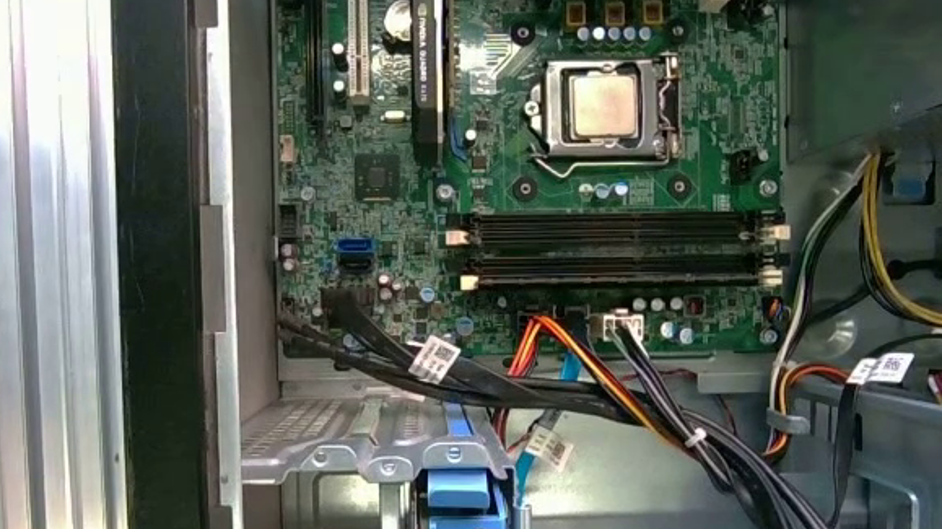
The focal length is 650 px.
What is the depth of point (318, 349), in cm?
26.5
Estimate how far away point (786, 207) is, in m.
0.320
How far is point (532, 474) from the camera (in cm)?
33.3
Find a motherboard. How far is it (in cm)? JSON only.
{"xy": [391, 170], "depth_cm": 30.8}
